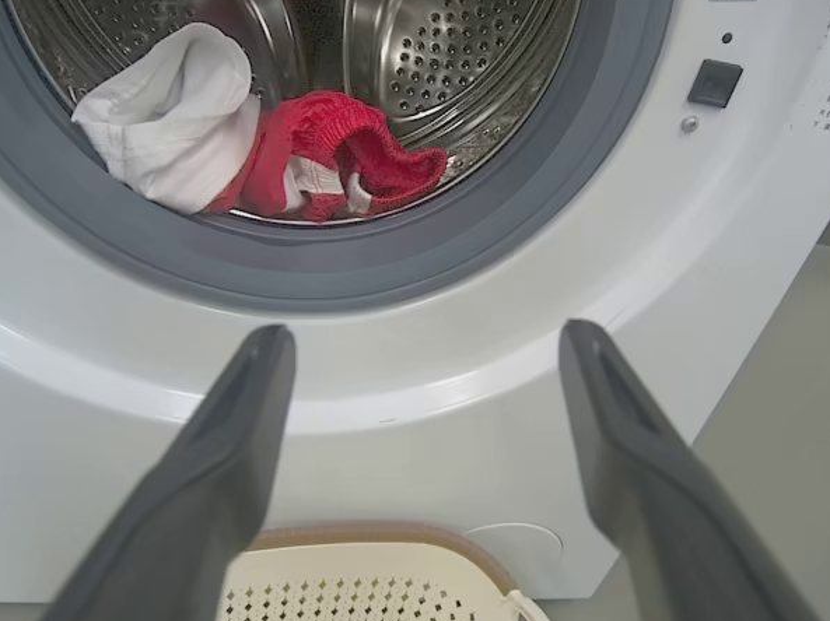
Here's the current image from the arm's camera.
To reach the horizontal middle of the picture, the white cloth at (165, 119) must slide right.
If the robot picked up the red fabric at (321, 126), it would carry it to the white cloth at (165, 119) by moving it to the left in the frame.
